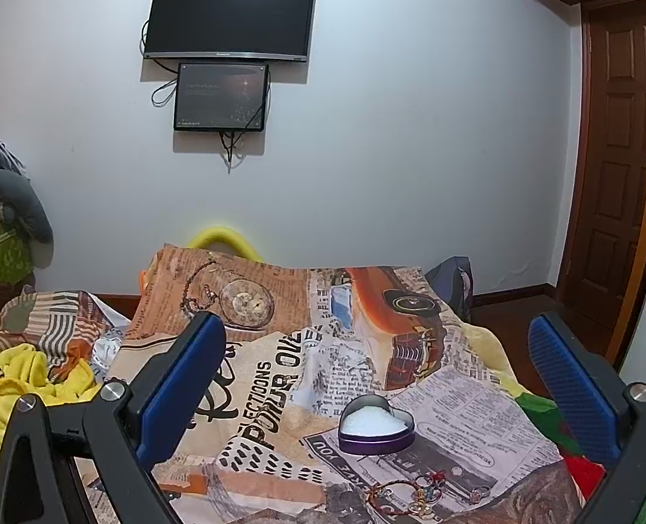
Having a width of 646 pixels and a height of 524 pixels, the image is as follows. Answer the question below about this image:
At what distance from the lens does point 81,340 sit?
86.4cm

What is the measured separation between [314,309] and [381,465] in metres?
0.561

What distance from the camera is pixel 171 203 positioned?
5.047 feet

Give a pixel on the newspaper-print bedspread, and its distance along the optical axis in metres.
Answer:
[282,362], 0.599 metres

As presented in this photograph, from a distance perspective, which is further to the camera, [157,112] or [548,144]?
[548,144]

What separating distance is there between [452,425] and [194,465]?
346mm

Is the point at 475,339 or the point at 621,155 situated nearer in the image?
the point at 475,339

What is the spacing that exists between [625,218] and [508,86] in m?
1.032

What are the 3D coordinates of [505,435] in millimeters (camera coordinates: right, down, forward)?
(238, 252, 415)

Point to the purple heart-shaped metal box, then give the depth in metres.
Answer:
[376, 430], 0.451 metres

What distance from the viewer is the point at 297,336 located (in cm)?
66.4

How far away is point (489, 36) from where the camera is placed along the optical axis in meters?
1.542

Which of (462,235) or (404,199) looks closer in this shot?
(404,199)

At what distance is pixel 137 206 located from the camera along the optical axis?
1507 mm

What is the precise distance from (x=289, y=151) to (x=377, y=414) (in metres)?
1.318

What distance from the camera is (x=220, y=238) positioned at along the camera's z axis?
1.606 m

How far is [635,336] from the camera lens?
0.986 m

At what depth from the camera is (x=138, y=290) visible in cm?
163.0

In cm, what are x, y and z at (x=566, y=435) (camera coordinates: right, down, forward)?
(33.2, 26.7, 39.2)
